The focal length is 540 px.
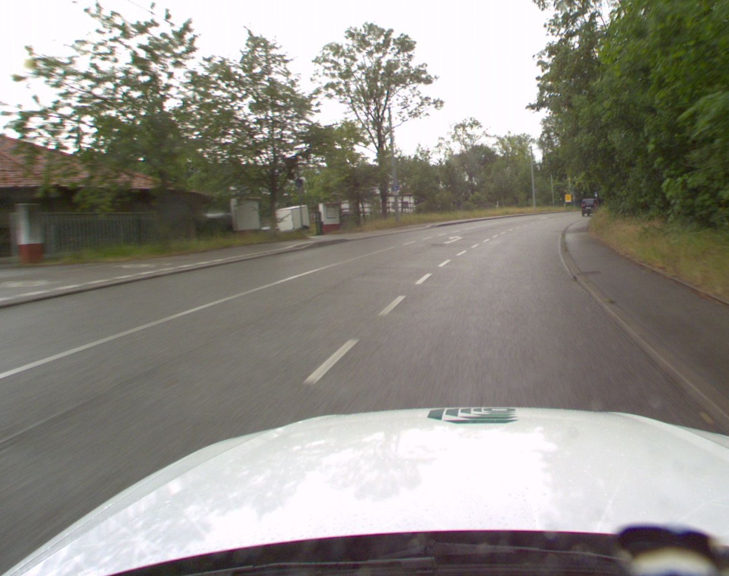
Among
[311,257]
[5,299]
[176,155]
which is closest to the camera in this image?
[5,299]

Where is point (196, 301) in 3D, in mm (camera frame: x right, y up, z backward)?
(-2620, -153, -9545)

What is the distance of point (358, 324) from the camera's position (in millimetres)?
7164

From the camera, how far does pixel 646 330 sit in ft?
18.5

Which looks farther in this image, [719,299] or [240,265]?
[240,265]

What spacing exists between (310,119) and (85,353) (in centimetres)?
2005

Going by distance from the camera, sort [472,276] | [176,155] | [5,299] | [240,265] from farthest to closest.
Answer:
[176,155] → [240,265] → [472,276] → [5,299]

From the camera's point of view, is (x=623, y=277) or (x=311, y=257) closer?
(x=623, y=277)

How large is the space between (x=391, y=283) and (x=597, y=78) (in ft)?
22.7

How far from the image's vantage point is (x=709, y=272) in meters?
7.45

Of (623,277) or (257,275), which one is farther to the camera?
(257,275)

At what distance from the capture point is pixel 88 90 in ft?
55.7

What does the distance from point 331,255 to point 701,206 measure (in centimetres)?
1058

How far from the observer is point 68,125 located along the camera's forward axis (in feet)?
57.2

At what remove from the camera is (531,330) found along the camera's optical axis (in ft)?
20.9

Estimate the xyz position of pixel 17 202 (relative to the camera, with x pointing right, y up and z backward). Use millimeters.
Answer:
(-12118, 3225, -21682)

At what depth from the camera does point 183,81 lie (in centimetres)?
1769

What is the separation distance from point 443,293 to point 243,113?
59.9ft

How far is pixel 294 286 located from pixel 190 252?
31.8 feet

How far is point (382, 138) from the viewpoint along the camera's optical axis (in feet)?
141

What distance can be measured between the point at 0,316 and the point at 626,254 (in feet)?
38.5

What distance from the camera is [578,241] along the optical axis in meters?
17.8

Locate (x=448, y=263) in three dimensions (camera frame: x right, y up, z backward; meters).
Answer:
(2.24, 0.63, -13.88)
